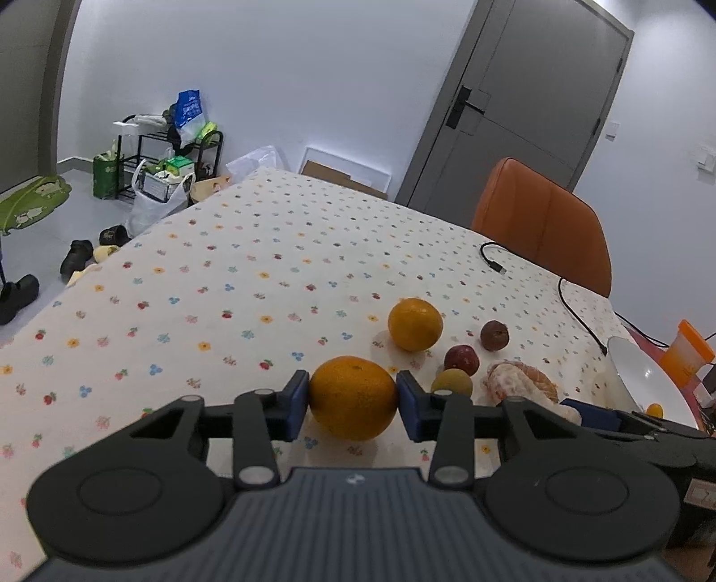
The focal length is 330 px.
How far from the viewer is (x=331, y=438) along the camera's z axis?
0.16 m

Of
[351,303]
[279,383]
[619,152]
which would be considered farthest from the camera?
[619,152]

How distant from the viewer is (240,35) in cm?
124.6

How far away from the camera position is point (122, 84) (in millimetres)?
1361

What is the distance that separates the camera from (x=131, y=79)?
4.425ft

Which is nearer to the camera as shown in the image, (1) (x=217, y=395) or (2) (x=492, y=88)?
(1) (x=217, y=395)

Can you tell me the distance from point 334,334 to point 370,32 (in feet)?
5.40

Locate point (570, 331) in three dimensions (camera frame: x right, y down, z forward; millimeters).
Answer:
(278, 42, 366)

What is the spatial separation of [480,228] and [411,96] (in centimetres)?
120.3

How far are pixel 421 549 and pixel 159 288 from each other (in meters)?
0.22

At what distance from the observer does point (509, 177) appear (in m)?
0.57

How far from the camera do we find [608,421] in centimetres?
18.3

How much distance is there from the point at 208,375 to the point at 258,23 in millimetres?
1830

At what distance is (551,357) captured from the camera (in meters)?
0.29

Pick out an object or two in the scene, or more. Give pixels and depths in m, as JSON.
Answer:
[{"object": "grey door", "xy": [528, 112], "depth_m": 1.328}, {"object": "counter", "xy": [268, 268], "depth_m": 0.259}, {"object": "cluttered black rack", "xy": [170, 148], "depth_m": 1.456}]

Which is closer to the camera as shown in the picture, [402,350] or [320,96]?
[402,350]

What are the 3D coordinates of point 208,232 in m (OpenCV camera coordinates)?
(-0.130, -0.059, 0.270)

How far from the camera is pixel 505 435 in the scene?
0.09m
